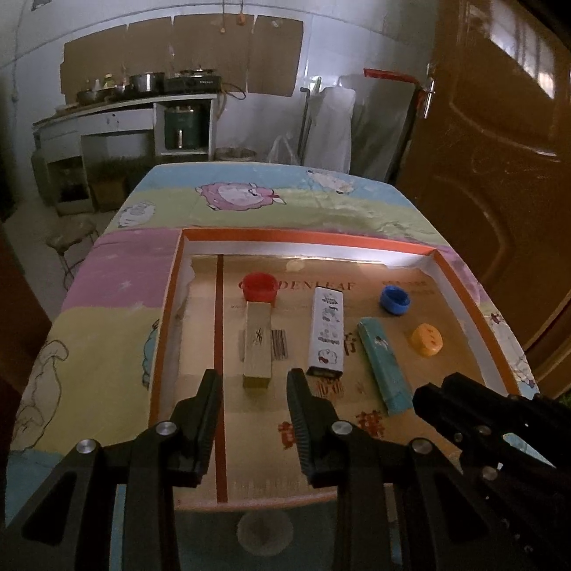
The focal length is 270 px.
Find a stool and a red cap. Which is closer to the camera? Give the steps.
Stool: pixel (72, 237), depth: about 91.7 cm
Red cap: pixel (258, 286), depth: about 22.5 cm
Comparison: 22.5 < 91.7
Closer: red cap
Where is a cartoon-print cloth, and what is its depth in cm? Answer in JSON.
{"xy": [241, 197], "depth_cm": 37.2}
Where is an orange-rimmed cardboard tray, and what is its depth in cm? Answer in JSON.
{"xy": [305, 237], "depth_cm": 26.1}
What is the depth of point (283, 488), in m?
0.133
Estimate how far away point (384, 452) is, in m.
0.068
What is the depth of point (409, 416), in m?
0.167
